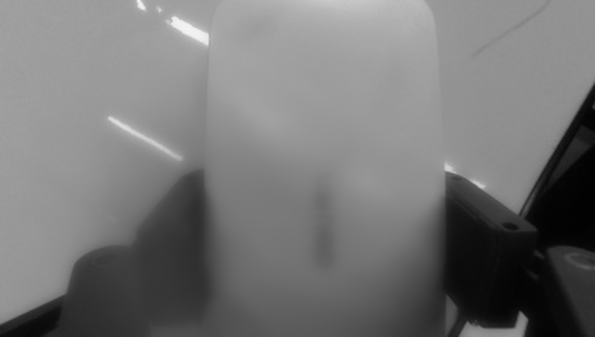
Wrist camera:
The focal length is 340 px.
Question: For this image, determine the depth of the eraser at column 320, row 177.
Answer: 0.082 m

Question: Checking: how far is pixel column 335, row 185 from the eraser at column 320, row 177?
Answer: 0.004 m

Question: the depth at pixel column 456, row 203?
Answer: 0.082 m

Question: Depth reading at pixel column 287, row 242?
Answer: 0.081 m

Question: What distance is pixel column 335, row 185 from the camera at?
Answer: 0.082 m

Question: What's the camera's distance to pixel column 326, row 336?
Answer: 0.081 m

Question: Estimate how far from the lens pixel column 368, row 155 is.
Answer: 0.083 m

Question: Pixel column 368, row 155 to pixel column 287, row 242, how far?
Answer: 0.029 m

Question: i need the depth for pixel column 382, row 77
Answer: 0.085 m

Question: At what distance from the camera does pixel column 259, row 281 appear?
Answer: 0.081 m

